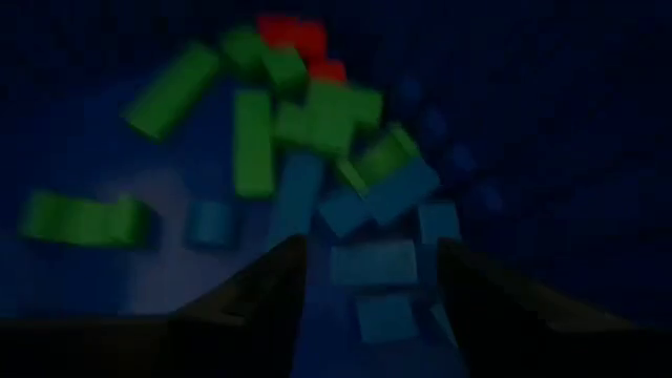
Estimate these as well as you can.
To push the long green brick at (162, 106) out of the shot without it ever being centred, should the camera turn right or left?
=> right
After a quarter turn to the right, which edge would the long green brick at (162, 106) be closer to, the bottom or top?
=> top
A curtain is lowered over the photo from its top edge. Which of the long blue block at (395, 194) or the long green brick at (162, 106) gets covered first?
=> the long green brick
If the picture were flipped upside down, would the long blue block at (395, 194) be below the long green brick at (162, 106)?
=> no
